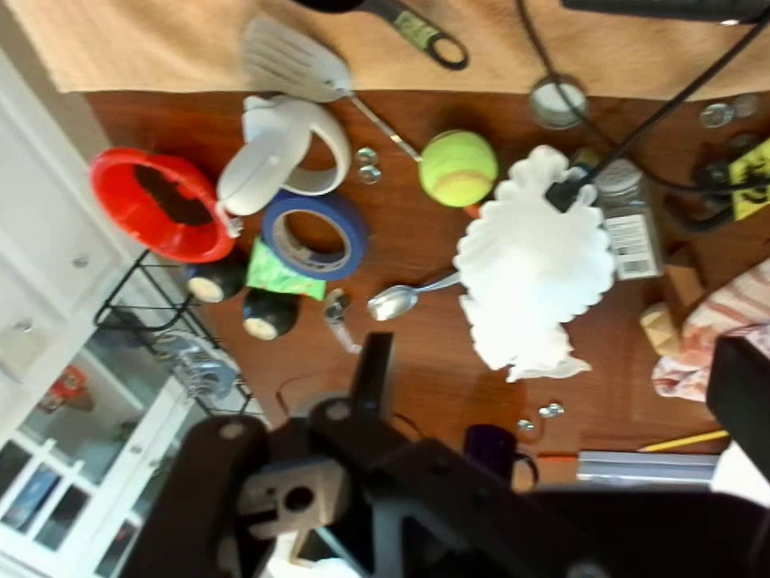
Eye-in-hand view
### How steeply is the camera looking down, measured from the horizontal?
37°.

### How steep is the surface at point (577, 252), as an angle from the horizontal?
28°.

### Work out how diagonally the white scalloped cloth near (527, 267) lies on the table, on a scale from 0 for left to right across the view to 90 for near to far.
82°.

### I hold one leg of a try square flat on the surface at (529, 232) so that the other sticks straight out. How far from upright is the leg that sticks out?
39°.

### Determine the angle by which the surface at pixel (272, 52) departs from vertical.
69°.

